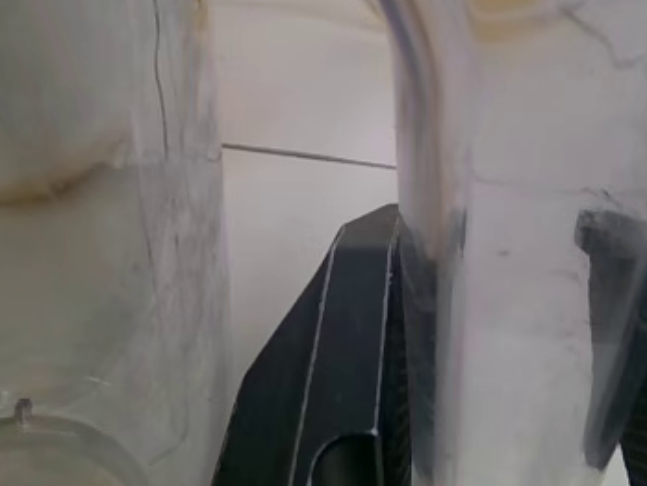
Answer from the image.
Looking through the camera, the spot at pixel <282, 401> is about 6 cm away.
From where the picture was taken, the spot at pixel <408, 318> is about 7 cm away.
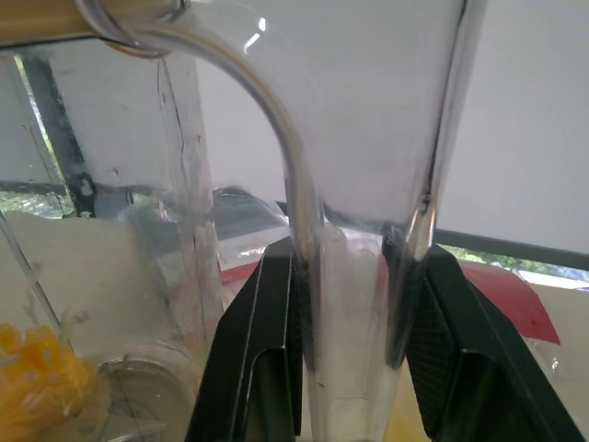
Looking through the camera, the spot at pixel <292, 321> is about 6 cm away.
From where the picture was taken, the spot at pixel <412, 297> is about 7 cm away.
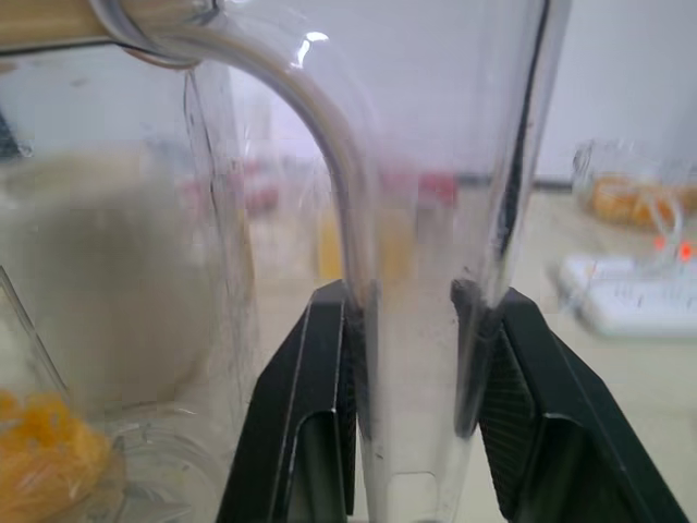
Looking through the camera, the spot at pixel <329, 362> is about 7 cm away.
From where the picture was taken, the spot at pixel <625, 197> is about 48 cm away.
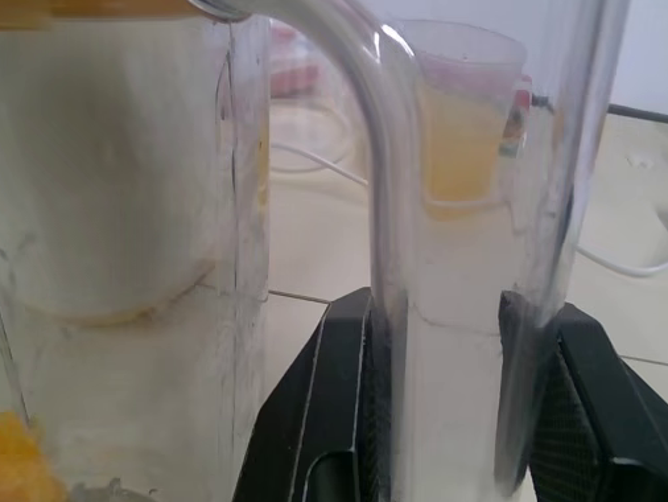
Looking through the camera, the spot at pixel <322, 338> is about 7 cm away.
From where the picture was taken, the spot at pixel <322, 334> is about 7 cm away.
